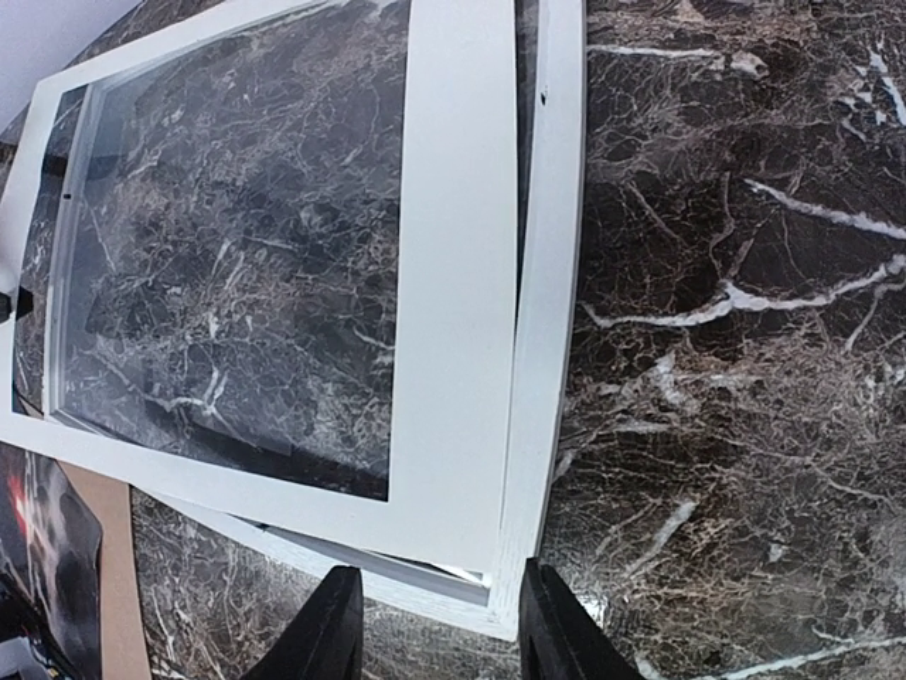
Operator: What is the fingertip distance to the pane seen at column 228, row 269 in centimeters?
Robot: About 22.4 cm.
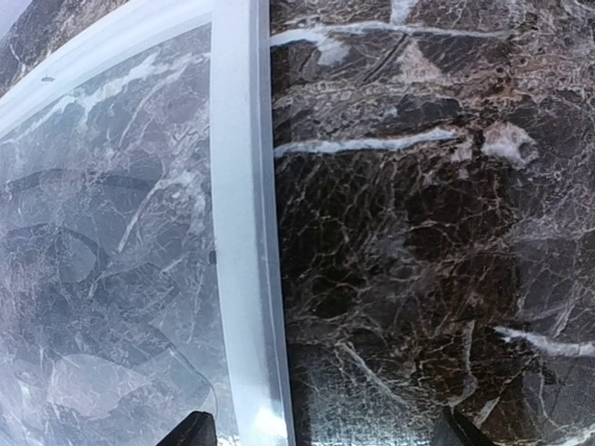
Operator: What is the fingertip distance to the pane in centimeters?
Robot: About 12.3 cm.
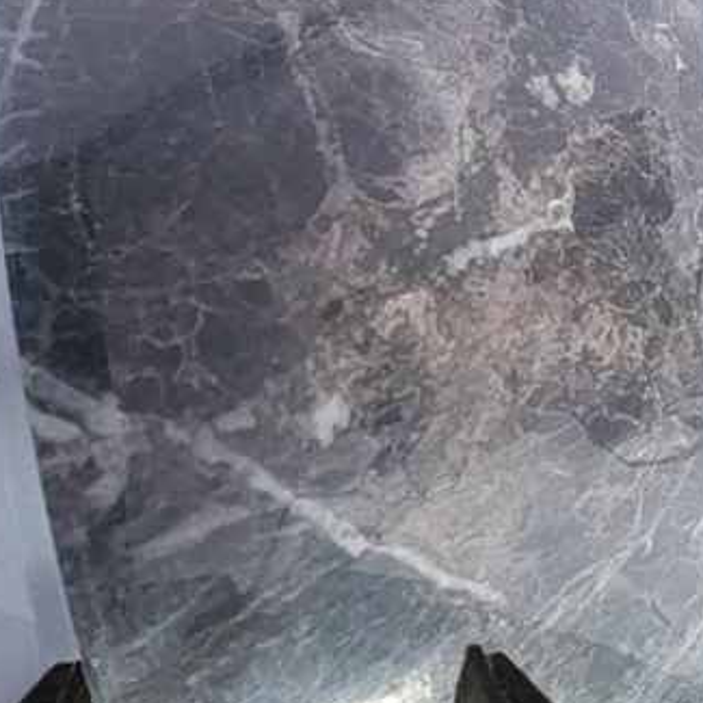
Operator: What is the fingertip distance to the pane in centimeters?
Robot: About 9.9 cm.
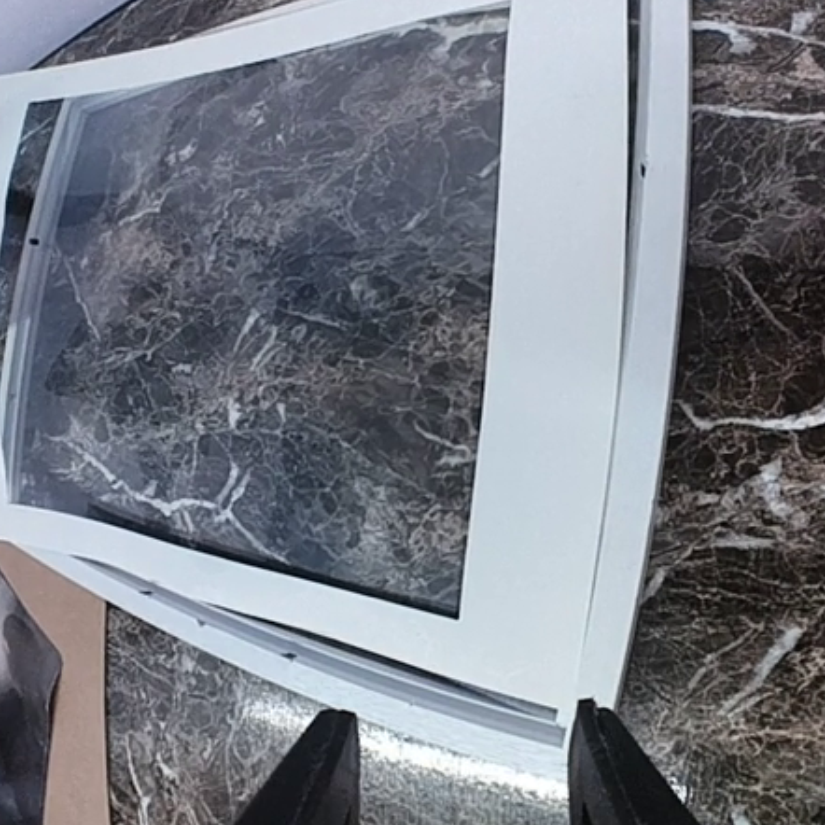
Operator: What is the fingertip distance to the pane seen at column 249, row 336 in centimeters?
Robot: About 24.3 cm.
